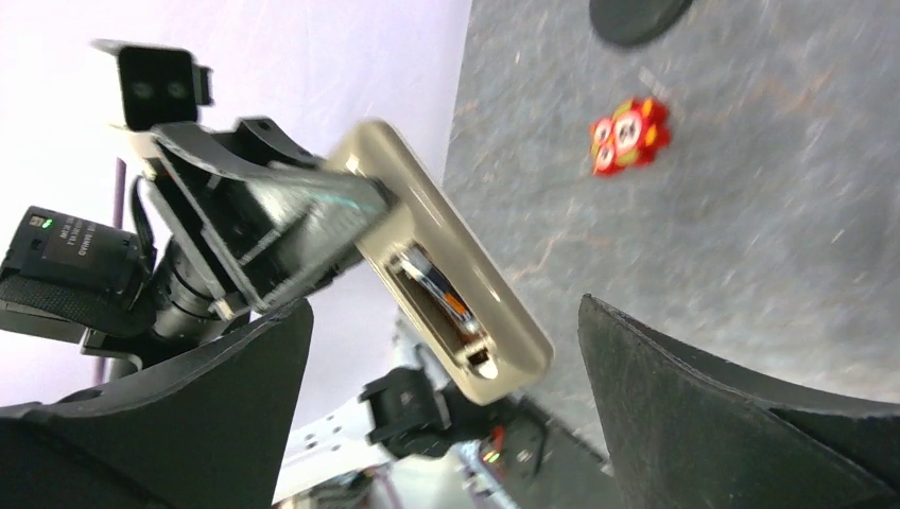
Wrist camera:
Looking at the image, how far left or right of the fingertips is the red owl gadget? Answer in a sentence. Answer: The lateral shift required before the jaws line up with the red owl gadget is 0.153 metres to the right.
i need the depth for the red owl gadget
Answer in a sentence. Answer: The red owl gadget is at a depth of 0.379 metres.
